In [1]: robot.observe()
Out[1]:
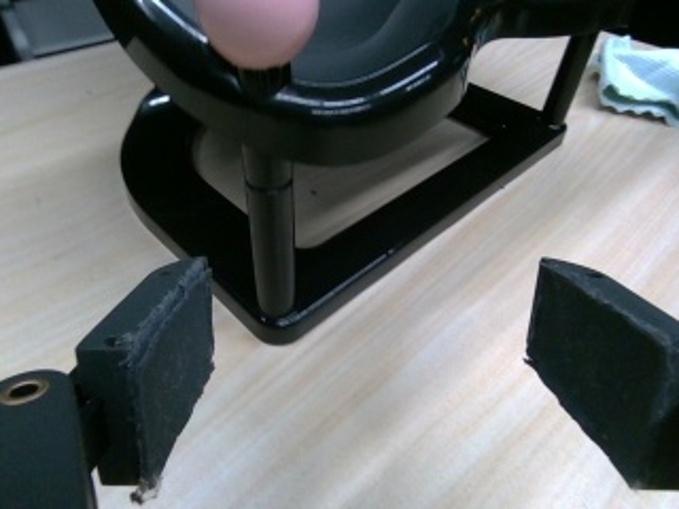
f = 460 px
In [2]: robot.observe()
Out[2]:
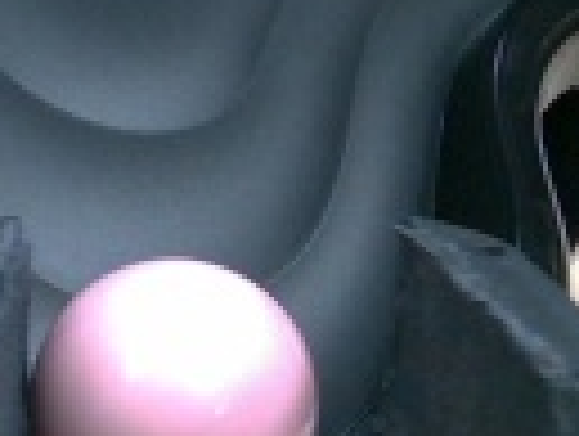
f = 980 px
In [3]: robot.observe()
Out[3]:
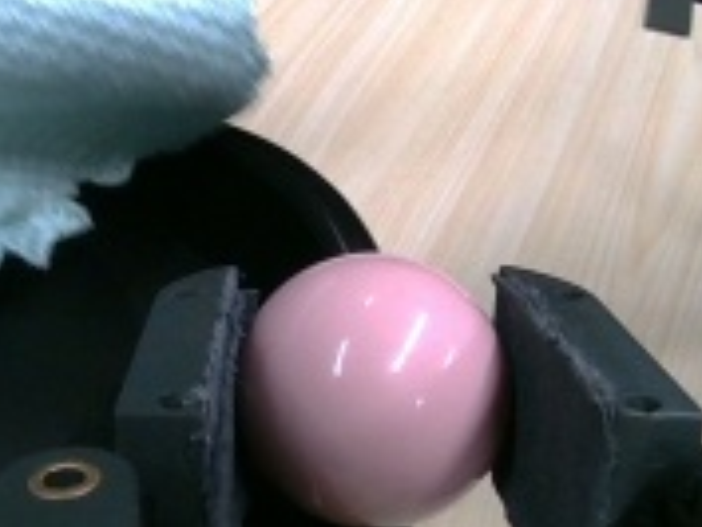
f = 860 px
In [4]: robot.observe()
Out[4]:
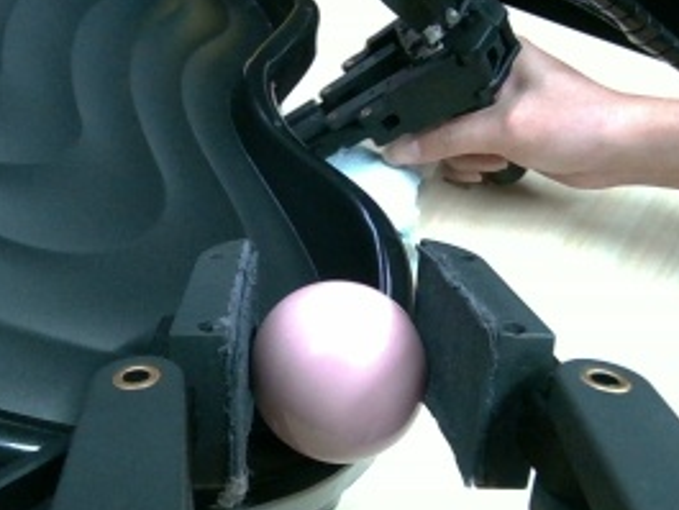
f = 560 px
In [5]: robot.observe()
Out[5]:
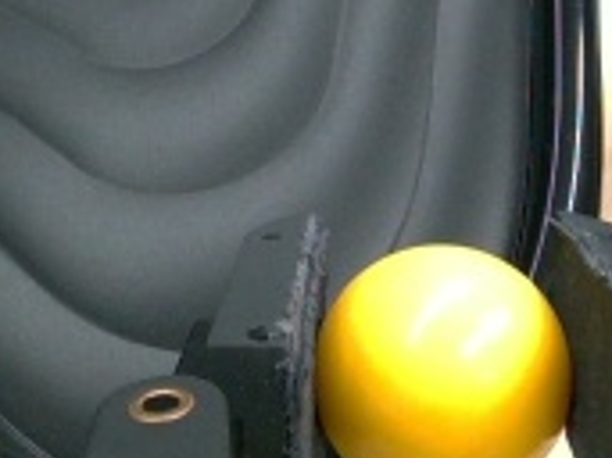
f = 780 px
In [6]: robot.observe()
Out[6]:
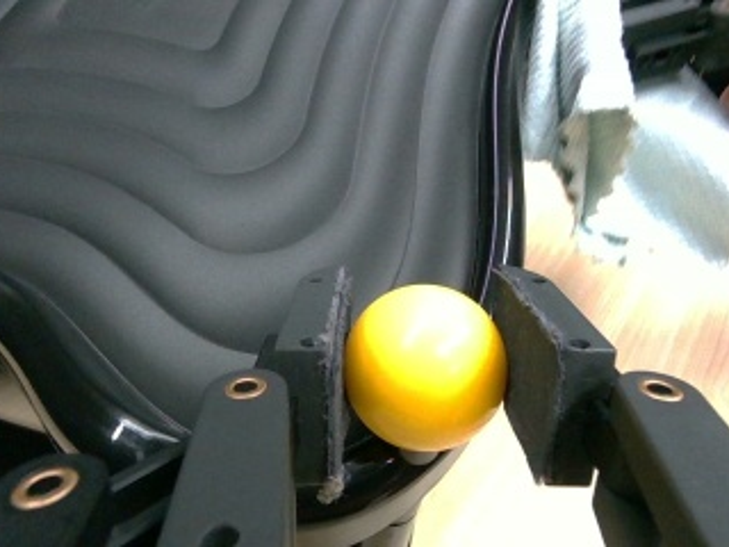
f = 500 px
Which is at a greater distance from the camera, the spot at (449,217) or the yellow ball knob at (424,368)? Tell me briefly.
Looks like the spot at (449,217).
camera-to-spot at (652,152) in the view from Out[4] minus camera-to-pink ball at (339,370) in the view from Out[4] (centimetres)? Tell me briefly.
By about 20.1 centimeters.
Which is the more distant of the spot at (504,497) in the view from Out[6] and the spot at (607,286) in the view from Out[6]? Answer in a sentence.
The spot at (607,286) in the view from Out[6] is the more distant one.
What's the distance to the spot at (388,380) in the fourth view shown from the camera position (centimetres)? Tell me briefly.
9.0 centimeters from the camera.
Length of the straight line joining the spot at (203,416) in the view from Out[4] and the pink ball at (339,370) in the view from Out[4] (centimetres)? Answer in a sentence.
It's about 2.3 centimeters.
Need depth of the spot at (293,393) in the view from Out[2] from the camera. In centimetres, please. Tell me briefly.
Approximately 9.1 centimeters.
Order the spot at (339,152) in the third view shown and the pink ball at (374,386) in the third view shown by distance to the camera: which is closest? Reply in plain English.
Going with the pink ball at (374,386) in the third view shown.
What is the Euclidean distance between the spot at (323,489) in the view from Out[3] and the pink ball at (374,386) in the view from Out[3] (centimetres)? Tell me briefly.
Around 1.2 centimeters, point to point.
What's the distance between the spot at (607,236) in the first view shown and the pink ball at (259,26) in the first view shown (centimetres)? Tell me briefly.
Best guess: 23.2 centimeters.
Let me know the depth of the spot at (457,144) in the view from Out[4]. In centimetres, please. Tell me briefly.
Estimated at 29.2 centimeters.
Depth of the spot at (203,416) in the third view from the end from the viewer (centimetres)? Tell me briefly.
7.6 centimeters.
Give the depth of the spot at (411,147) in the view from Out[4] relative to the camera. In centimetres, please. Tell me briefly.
29.4 centimeters, roughly.
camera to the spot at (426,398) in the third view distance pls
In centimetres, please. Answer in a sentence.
I'd say 8.9 centimeters.
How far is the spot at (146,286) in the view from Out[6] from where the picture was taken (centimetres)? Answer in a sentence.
I'd say 12.3 centimeters.
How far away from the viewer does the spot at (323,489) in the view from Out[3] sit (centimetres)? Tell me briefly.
About 9.0 centimeters.
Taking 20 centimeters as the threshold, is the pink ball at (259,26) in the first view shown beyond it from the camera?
No.
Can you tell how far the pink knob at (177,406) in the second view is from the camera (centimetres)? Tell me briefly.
9.7 centimeters from the camera.
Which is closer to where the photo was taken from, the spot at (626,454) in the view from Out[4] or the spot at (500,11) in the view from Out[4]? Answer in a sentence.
The nearer one is the spot at (626,454) in the view from Out[4].
